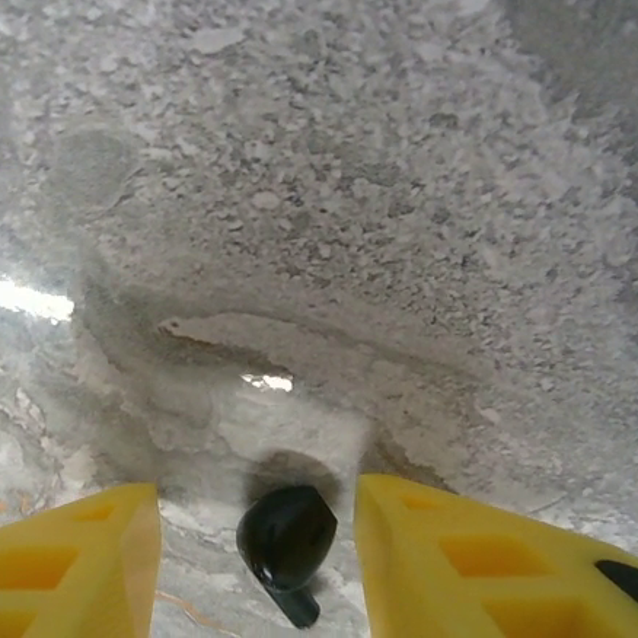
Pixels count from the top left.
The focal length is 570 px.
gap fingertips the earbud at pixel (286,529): 0.6 cm
